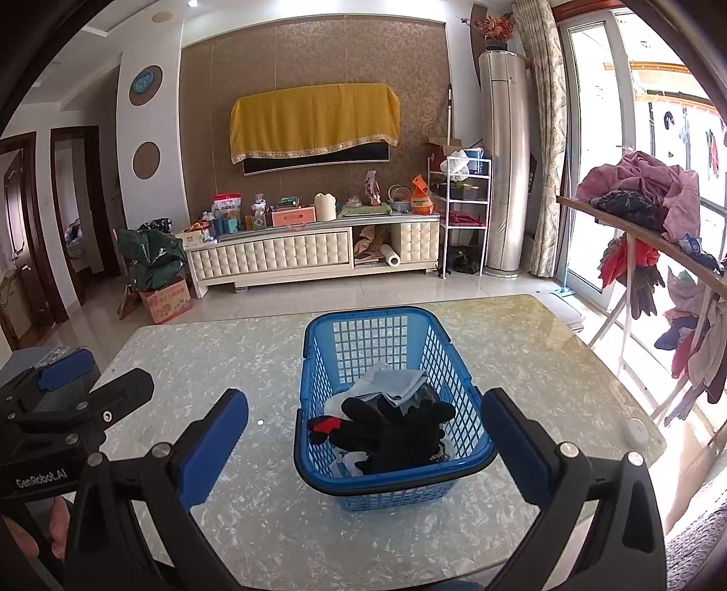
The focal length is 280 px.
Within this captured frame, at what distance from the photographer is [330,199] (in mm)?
1559

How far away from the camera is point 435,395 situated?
1.062ft

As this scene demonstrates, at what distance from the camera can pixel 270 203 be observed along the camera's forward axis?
1835mm

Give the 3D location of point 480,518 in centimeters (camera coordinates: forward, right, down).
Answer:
(23.6, 13.2, 24.2)

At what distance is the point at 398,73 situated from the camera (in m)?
1.467

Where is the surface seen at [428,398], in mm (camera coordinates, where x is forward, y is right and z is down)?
(319, 75, 107)

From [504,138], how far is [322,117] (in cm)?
123.2

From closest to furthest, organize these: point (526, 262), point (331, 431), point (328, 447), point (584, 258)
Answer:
point (331, 431)
point (328, 447)
point (584, 258)
point (526, 262)

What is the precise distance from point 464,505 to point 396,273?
1.740 m

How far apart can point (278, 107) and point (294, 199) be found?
0.715 meters

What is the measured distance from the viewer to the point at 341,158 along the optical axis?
170.2 centimetres

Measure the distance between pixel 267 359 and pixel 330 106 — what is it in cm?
175.5

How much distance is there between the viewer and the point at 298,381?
46.2cm

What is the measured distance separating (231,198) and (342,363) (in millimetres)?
1615

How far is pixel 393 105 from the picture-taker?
1534 millimetres

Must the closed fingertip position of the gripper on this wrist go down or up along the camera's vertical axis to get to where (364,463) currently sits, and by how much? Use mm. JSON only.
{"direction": "down", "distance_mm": 130}

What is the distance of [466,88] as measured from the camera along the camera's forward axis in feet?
4.992

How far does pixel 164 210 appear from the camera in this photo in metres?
1.681

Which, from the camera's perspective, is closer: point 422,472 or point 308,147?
point 422,472

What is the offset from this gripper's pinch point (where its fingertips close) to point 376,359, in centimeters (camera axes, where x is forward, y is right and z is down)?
(30.2, 1.5, 4.2)

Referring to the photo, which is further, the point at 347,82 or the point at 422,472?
the point at 347,82

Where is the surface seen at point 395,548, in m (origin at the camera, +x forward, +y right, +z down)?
(0.217, 0.032, 0.258)

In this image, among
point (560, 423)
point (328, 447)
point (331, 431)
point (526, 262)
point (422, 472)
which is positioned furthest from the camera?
point (526, 262)

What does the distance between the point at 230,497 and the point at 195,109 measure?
2332mm

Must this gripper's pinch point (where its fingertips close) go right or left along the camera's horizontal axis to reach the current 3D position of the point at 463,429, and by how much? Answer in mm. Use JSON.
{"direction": "right", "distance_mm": 104}

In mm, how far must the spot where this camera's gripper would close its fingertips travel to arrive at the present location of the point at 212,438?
75
